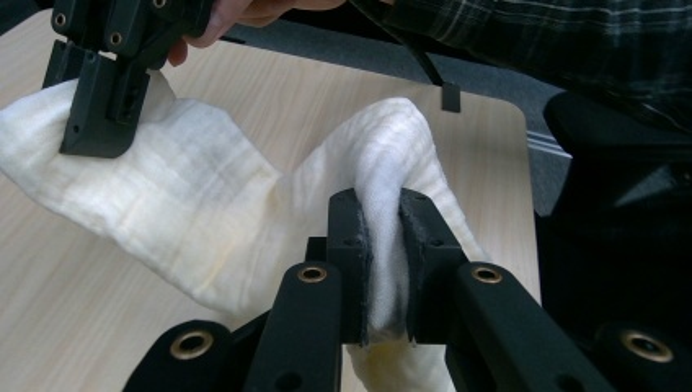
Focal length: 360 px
(1) Tell me the distance from the viewpoint to the spot at (38, 244). Tell me briefly.
Solution: In camera coordinates, the spot at (38, 244) has a depth of 266 mm.
(2) Tell me the distance from the viewpoint to the spot at (288, 113). Tell me briefly.
Solution: In camera coordinates, the spot at (288, 113) has a depth of 367 mm.
(3) Tell me the distance from the viewpoint to the spot at (80, 319). Tell me briefly.
Solution: In camera coordinates, the spot at (80, 319) has a depth of 238 mm.
(4) Tell me the distance from the viewpoint to the spot at (18, 200). Tell me briefly.
Solution: In camera coordinates, the spot at (18, 200) has a depth of 286 mm.
(5) Tell me the distance from the viewpoint to the spot at (270, 159). Tell me briefly.
Solution: In camera coordinates, the spot at (270, 159) has a depth of 330 mm.
(6) Tell me the distance from the viewpoint to the spot at (521, 160). Tell me briefly.
Solution: In camera coordinates, the spot at (521, 160) has a depth of 354 mm.
